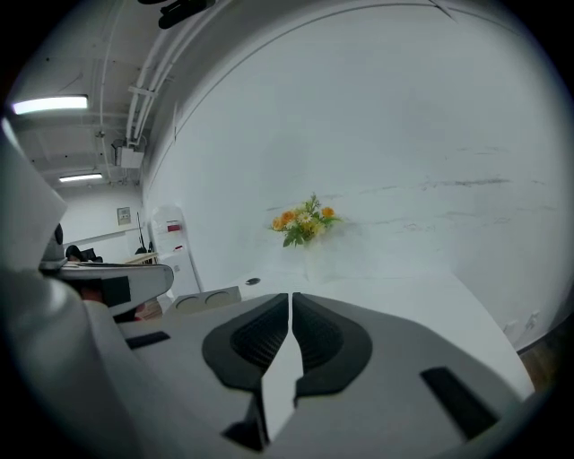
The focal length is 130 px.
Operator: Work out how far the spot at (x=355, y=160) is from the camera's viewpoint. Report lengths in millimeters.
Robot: 388 mm
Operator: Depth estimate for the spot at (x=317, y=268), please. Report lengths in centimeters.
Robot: 44.9 cm
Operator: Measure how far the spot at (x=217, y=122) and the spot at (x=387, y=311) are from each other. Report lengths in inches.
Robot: 48.3 in
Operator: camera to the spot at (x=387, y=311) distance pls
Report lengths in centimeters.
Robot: 26.2 cm
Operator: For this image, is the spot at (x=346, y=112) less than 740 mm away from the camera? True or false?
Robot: true
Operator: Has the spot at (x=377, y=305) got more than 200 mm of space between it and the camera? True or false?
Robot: true
